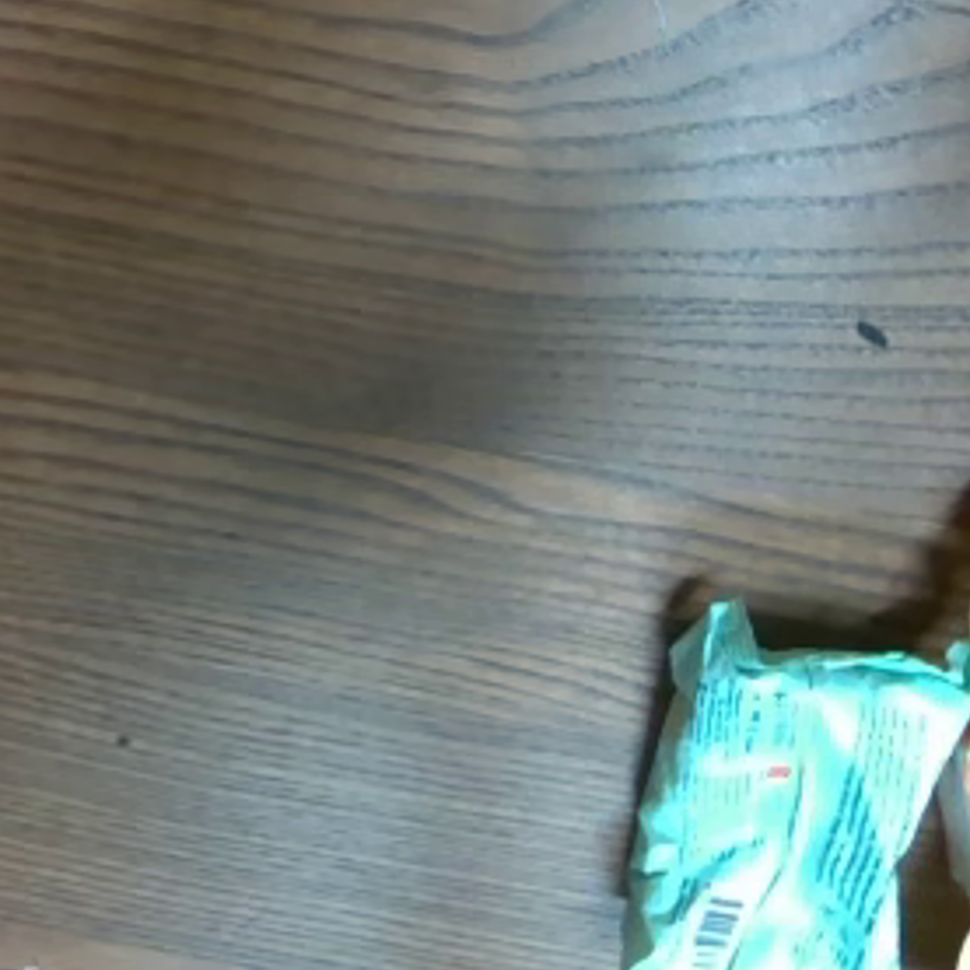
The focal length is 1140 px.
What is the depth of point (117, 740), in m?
0.303
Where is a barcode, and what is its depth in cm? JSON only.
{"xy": [719, 926], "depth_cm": 28.6}
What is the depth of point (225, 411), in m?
0.281
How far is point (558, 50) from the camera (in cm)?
26.0
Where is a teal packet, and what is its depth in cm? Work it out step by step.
Pixel: (810, 733)
Edges: (647, 797), (908, 846)
Size in pixels = √((908 − 647)² + (846 − 797)²) = 266 px
Physical size ≈ 6.3 cm
Distance = focal length × physical size ÷ size in pixels = 1140 × 6.3 ÷ 266 = 27.0 cm
